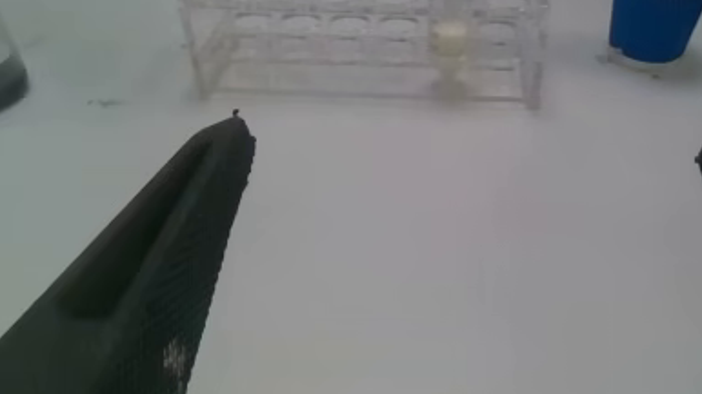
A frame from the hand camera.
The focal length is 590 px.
i need the depth for pixel (608,267)
Roughly 29.0 cm.
i need the depth for pixel (353,338)
Roughly 27.4 cm.
i need the depth for pixel (268,82)
Roughly 43.0 cm.
